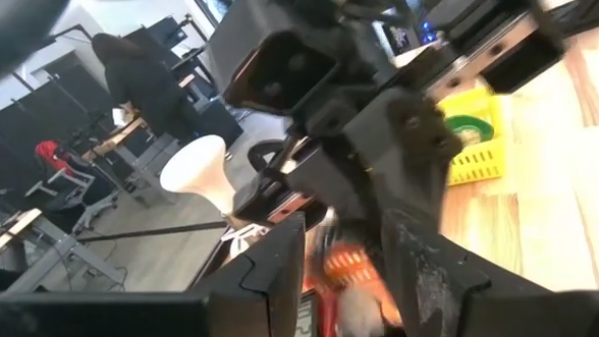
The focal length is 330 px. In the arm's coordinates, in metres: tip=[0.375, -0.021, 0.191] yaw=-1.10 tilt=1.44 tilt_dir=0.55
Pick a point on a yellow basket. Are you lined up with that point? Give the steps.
Yellow basket: at (479, 163)
Where the gripper would land if lowered straight down: below the picture
Gap right in the picture ≈ 0.092 m
Gap up in the picture ≈ 0.214 m
Picture right, in the arm's axes = (cos(yaw), sin(yaw)) = (cos(-1.10), sin(-1.10)) = (0.454, -0.891)
Picture up, in the arm's axes = (-sin(yaw), cos(yaw)) = (0.891, 0.454)
Move = gap right × picture right + gap up × picture up = 0.092 × (0.454, -0.891) + 0.214 × (0.891, 0.454) = (0.232, 0.015) m
Target = tip + move = (0.375, -0.021) + (0.232, 0.015) = (0.607, -0.006) m
Distance to move = √(0.232² + 0.015²) = 0.232 m
Lined up (within 0.02 m)? 0.232 ≥ 0.02, so no
